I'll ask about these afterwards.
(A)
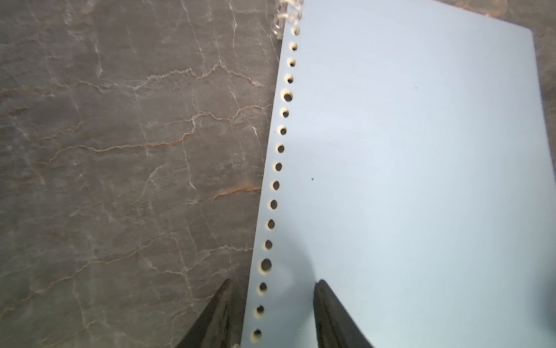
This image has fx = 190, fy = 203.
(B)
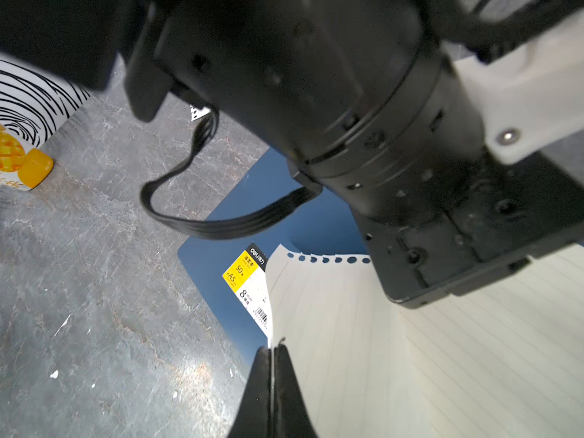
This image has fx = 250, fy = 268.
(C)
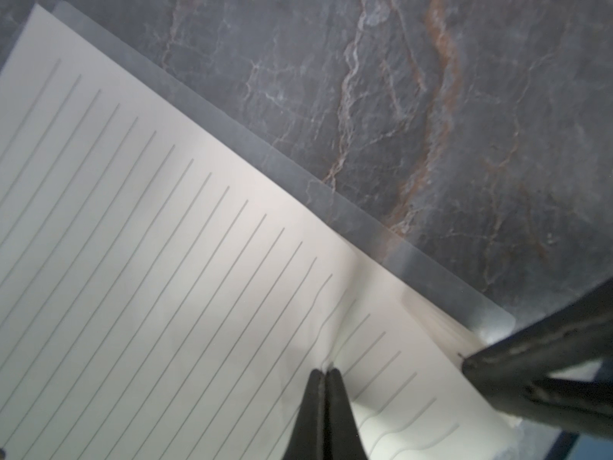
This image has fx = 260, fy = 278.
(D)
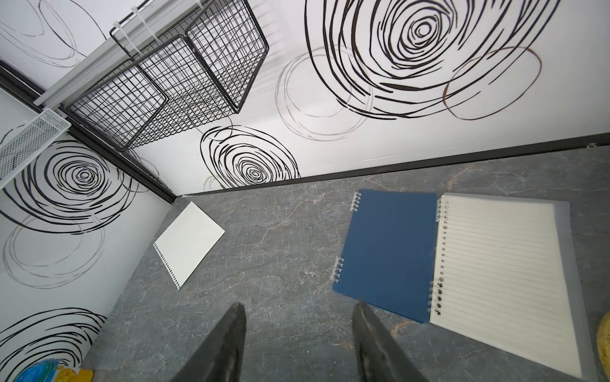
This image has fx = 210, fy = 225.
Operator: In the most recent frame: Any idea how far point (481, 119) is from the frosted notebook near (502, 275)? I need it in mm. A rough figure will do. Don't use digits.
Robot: Two hundred fifty-six millimetres
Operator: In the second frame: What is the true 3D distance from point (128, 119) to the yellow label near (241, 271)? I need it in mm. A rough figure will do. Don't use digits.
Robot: Two hundred ninety-eight millimetres
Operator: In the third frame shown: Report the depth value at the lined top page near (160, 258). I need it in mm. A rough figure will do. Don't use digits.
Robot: One hundred two millimetres
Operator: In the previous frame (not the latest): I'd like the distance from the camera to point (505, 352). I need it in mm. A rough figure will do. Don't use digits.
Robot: Sixty-six millimetres
